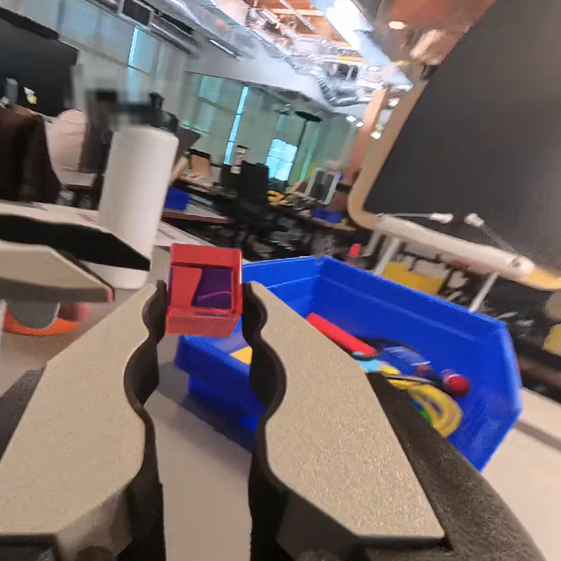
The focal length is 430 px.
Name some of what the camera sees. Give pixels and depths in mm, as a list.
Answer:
- small red cube [203,291]: 141 mm

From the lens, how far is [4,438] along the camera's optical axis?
0.223 ft

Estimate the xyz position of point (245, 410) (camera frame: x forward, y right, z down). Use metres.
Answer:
(0.312, -0.028, 0.098)

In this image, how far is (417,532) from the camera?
0.214 feet

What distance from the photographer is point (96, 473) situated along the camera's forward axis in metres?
0.065

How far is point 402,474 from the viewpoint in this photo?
7.4cm

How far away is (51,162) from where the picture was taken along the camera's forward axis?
2.172m

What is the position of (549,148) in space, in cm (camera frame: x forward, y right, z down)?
(64.7, 33.1, -15.9)

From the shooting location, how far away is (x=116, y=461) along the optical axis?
0.221 ft

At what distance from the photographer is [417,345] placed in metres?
0.531

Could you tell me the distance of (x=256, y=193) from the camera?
4.557m
